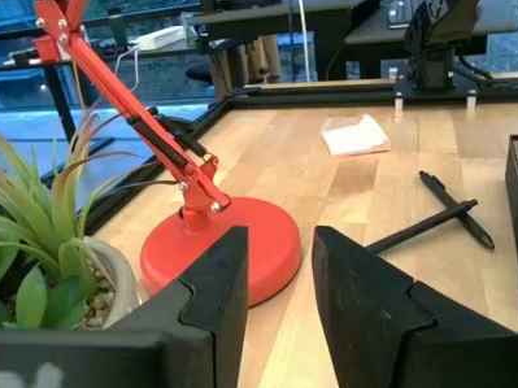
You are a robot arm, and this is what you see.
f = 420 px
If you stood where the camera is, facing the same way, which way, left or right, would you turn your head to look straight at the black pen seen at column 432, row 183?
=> Right
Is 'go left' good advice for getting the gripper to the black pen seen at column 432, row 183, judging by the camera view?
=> No
